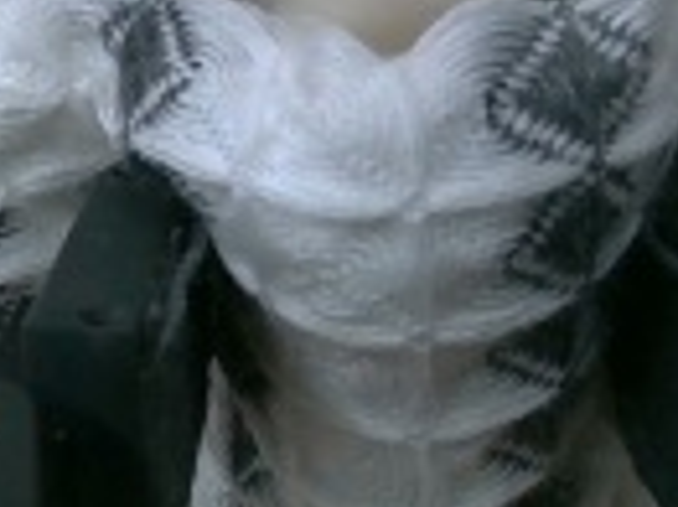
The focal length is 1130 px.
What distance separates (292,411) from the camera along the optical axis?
0.087 m

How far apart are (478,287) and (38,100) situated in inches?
1.42

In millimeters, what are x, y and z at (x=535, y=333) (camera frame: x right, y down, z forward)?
(14, 6, 82)

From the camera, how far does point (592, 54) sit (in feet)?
0.242

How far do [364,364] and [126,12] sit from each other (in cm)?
3.2

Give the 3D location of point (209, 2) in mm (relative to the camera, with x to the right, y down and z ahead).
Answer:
(-10, -19, 84)

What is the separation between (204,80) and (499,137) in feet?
0.072

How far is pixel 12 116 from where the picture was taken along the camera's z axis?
0.085 meters

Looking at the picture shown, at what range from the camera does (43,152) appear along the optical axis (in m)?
0.088

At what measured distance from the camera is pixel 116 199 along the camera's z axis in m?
0.087

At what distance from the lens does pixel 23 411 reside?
2.74 inches

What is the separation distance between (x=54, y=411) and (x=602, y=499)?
46 mm

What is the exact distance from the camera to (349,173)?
0.242 ft

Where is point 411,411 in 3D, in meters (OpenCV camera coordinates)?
(0.005, 0.011, 0.082)

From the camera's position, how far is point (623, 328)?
0.290 feet

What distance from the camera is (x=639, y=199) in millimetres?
82
